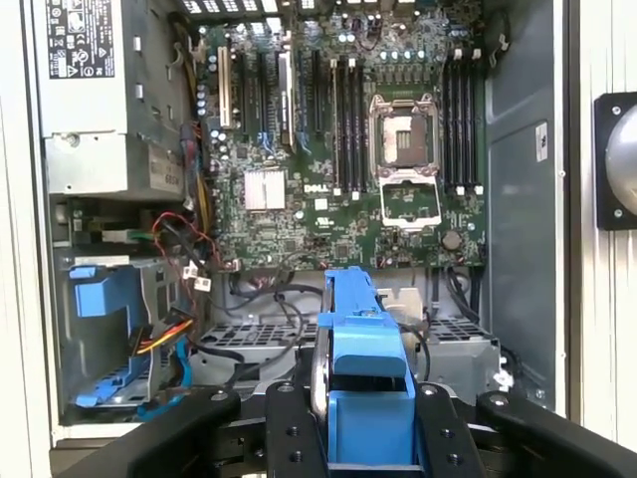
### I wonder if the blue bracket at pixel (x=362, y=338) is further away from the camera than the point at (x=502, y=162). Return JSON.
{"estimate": false}

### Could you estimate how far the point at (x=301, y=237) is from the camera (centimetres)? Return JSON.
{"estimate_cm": 45.0}

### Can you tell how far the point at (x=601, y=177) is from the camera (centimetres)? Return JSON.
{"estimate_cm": 46.5}

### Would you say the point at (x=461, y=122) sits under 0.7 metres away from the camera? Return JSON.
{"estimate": true}

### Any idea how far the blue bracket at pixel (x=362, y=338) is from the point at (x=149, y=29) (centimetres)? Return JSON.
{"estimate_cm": 35.7}

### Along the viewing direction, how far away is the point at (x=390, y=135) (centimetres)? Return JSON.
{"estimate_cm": 43.9}

